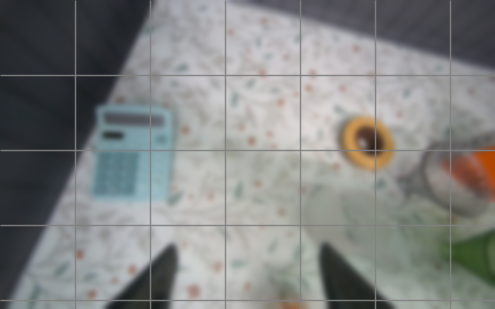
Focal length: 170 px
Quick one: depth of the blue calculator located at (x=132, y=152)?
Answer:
Depth: 28.8 cm.
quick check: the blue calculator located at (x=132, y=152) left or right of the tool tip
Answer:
From what I can see, left.
